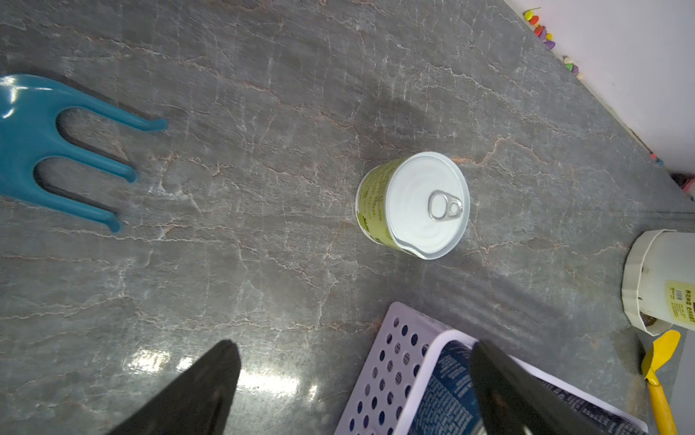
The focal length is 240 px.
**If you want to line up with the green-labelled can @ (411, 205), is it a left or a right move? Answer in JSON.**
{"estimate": "right"}

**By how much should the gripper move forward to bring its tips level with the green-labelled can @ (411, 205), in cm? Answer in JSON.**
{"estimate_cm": 10}

